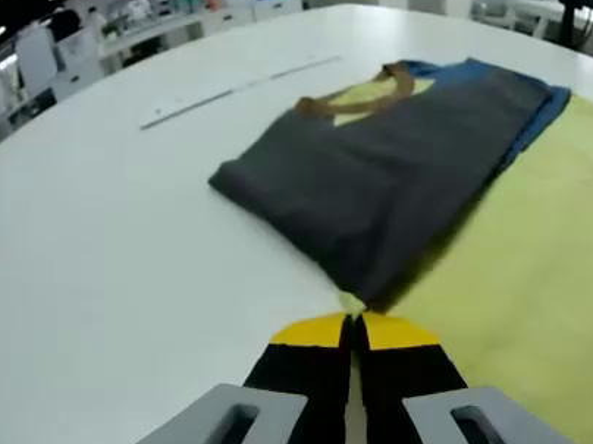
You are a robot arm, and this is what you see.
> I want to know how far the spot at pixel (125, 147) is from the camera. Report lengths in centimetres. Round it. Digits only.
31
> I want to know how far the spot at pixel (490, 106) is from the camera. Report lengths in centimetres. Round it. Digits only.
22
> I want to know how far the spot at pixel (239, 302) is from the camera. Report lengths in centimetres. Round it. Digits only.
15
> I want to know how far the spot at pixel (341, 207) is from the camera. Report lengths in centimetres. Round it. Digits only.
17
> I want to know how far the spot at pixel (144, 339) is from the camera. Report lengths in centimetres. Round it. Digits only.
14
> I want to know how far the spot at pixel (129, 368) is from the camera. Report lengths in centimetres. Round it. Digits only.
13
